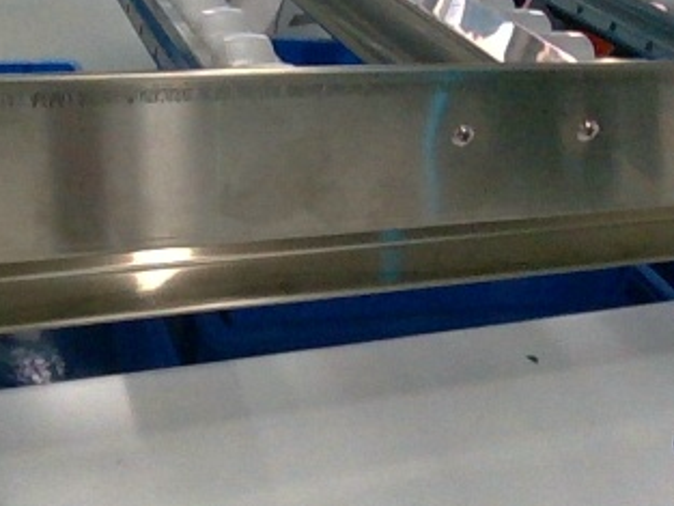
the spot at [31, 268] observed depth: 11 inches.
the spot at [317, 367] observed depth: 17 inches.
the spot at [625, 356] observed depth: 19 inches.
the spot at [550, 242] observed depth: 15 inches.
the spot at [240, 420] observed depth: 15 inches.
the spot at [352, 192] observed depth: 13 inches.
